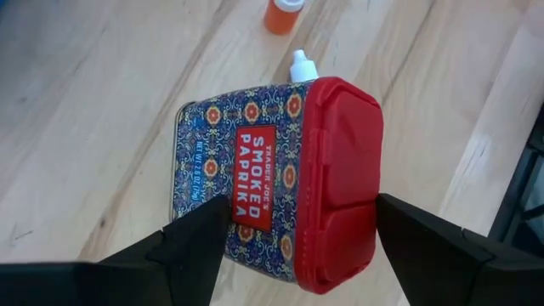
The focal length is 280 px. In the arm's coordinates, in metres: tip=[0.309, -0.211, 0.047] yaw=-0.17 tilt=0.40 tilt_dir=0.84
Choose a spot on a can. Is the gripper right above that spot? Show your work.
Can: at (276, 184)
Where the gripper would land: (299, 203)
Error right in the image ≈ -0.013 m
Error up in the image ≈ 0.010 m
Image right, in the arm's axes = (cos(yaw), sin(yaw)) = (cos(-0.17), sin(-0.17)) = (0.986, -0.169)
Image up, in the arm's axes = (-sin(yaw), cos(yaw)) = (0.169, 0.986)
Move = error right × image right + error up × image up = -0.013 × (0.986, -0.169) + 0.010 × (0.169, 0.986) = (-0.011, 0.012) m
New position = tip + move = (0.309, -0.211) + (-0.011, 0.012) = (0.298, -0.199) m
Length of the move = √((-0.011)² + 0.012²) = 0.016 m
Lined up (within 0.02 m)? 0.016 < 0.02, so yes
